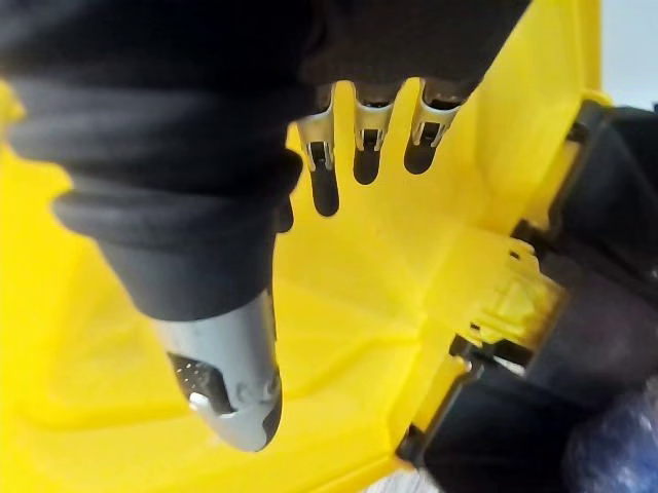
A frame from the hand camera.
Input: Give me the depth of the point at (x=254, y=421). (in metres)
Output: 0.078 m
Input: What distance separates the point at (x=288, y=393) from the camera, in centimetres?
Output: 22.8 cm
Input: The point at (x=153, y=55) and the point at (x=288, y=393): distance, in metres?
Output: 0.224 m
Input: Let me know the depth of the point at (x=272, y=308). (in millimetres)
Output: 66 mm
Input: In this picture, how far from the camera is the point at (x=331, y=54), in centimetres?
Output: 6.4 cm
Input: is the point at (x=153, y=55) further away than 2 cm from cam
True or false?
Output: true
